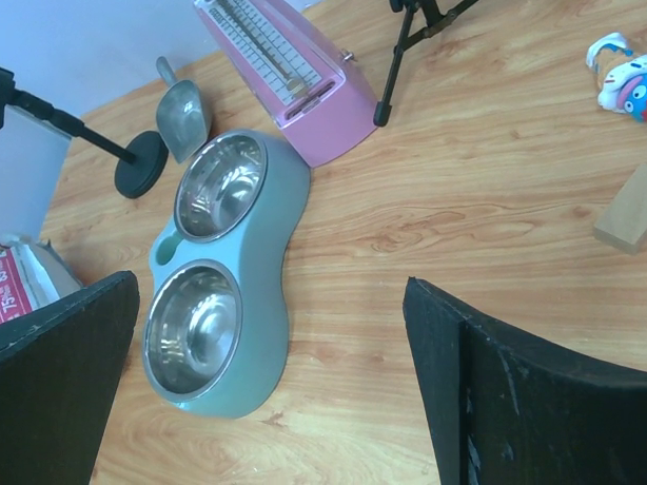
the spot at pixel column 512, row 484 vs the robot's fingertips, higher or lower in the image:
lower
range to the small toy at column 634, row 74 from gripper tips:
29.7 cm
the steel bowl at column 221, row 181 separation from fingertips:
37.8 cm
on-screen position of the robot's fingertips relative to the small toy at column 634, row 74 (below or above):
below
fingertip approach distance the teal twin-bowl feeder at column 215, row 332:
13.5 cm
